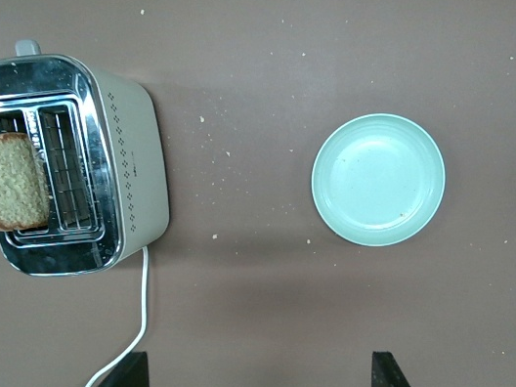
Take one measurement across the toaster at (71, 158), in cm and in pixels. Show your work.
Physical size: about 24.3 cm
Endpoints: (43, 55), (103, 269)
Size in pixels = sqrt((103 - 43)^2 + (269 - 55)^2) = 222 px
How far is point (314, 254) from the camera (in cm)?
61.3
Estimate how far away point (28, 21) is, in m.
0.57
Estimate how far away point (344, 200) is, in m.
0.59
